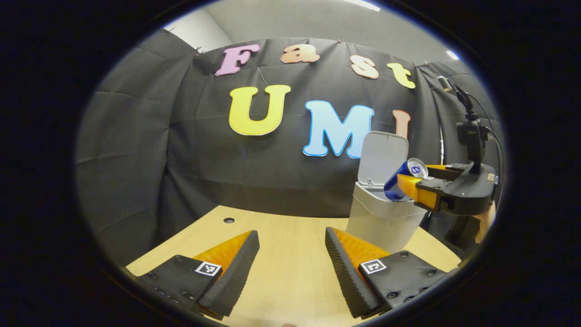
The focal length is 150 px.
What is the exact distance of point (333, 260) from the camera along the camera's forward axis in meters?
0.096

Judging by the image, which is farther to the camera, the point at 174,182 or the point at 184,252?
the point at 174,182

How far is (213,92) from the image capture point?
0.668 metres

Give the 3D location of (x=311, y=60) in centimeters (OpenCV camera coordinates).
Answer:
(12.4, -71.2, 63.6)

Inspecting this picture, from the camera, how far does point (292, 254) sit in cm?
43.9

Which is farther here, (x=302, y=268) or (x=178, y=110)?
(x=178, y=110)

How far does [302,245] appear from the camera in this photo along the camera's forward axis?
1.650ft

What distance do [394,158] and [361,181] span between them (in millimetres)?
181

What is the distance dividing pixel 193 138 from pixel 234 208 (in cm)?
53.0

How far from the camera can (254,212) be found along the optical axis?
77.2 cm

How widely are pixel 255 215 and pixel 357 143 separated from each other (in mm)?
693

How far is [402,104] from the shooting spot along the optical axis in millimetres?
596

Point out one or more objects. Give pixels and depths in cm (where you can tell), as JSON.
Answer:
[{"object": "blue pop can", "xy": [395, 183]}, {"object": "grey bin", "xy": [379, 222]}, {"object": "wooden table", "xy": [291, 272], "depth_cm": 34.0}]

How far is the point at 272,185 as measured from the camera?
727mm

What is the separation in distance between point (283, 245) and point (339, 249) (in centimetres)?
49.3

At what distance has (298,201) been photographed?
29.04 inches

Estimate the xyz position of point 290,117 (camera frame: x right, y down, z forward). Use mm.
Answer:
(1, -278, 685)
